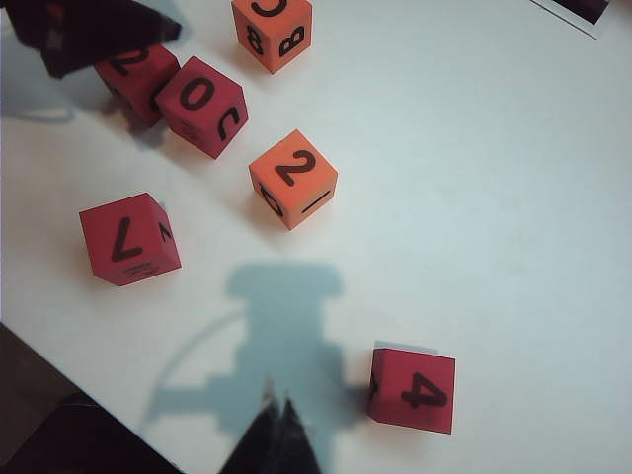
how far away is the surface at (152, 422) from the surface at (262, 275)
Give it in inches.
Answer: It's about 5.4 in.
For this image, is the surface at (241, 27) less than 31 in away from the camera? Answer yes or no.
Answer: Yes.
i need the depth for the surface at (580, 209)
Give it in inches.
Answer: Depth: 16.1 in.
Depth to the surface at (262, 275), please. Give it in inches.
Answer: Its depth is about 14.9 in.
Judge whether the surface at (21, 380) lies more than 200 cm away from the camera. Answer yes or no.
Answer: No.
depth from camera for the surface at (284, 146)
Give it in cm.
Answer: The depth is 35.6 cm.
